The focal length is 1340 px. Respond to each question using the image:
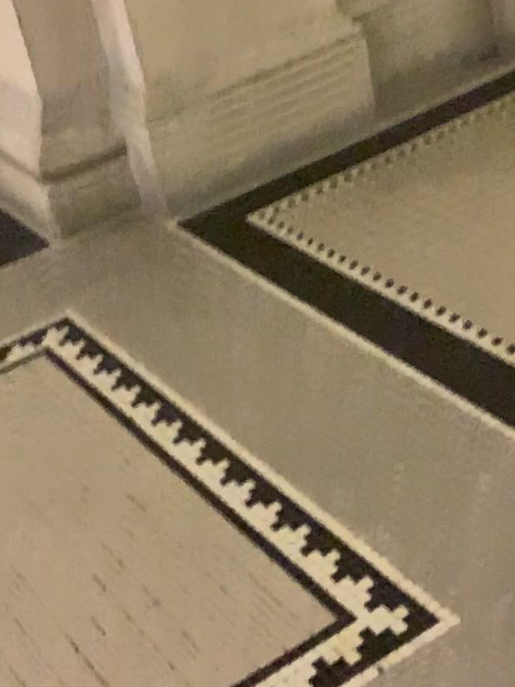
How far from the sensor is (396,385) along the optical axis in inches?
92.4

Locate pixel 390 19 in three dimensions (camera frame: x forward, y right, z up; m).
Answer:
(3.36, 0.33, 0.81)

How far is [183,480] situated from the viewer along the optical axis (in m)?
2.23

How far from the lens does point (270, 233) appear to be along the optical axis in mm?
2960

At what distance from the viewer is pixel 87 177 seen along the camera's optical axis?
3142 millimetres

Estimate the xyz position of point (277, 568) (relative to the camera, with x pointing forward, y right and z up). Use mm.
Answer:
(1994, 29, -334)

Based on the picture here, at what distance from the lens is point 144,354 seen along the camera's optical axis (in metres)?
2.61

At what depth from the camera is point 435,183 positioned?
3.02 metres

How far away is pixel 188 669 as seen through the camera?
6.07 feet

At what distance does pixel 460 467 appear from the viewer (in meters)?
2.11

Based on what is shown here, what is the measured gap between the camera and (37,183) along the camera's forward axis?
3174 millimetres

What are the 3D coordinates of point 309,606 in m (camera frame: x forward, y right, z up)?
(1.91, 0.07, -0.37)
